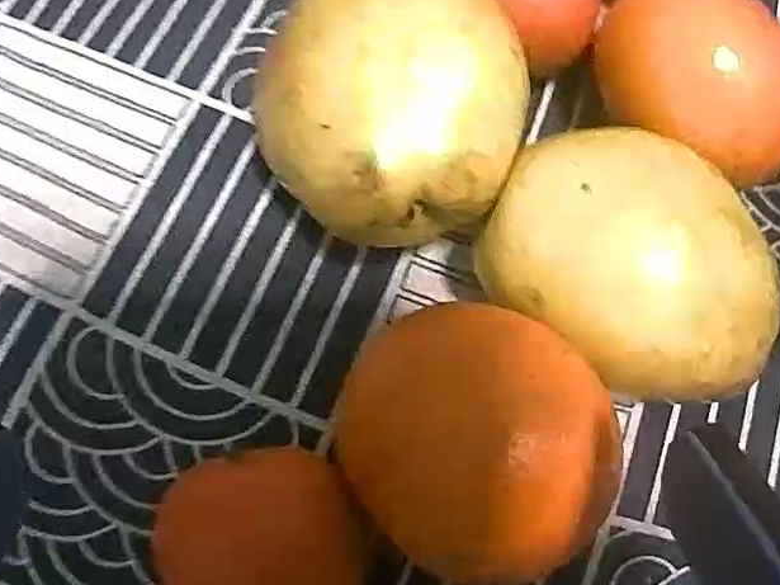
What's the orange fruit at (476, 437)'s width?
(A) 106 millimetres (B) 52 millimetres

(B)

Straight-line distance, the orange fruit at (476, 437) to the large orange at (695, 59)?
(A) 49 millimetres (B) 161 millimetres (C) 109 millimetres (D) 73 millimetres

(C)

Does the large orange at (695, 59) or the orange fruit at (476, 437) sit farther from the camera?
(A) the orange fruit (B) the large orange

(B)

